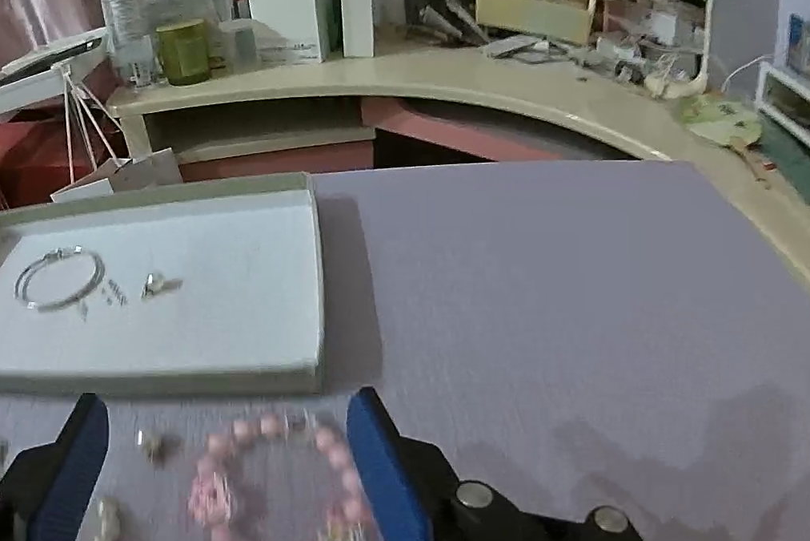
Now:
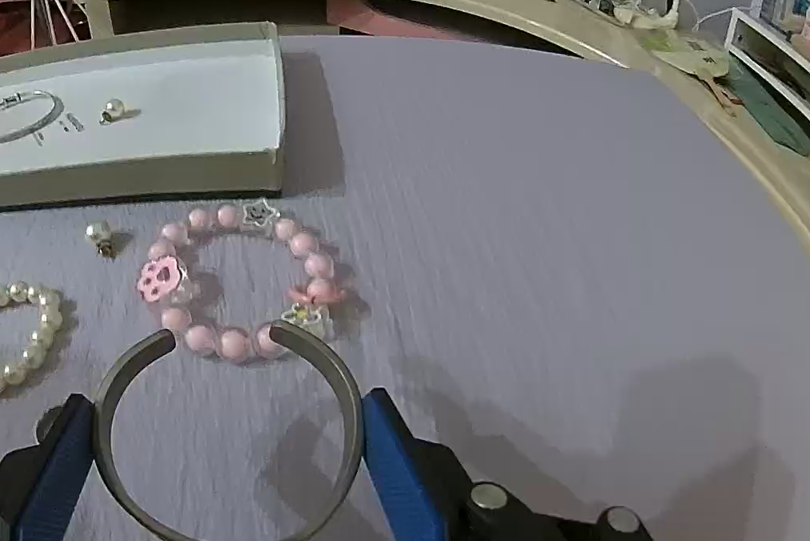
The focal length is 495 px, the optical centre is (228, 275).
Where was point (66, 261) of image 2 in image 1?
[118, 463]
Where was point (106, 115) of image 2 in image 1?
[148, 289]
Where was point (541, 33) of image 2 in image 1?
[576, 125]
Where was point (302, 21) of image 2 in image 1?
[337, 125]
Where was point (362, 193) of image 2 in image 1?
[400, 388]
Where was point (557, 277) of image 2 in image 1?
[581, 464]
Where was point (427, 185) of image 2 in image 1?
[462, 371]
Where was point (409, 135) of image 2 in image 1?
[447, 307]
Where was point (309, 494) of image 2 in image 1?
out of view
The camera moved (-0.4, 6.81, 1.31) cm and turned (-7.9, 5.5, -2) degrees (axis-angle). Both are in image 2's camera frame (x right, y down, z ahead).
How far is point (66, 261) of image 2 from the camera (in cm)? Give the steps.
In image 1: (118, 463)
Lens distortion: too large to triangulate
Depth ~ 22.6 cm
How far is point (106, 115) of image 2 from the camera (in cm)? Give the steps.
In image 1: (148, 289)
Lens distortion: too large to triangulate
Depth ~ 31.0 cm
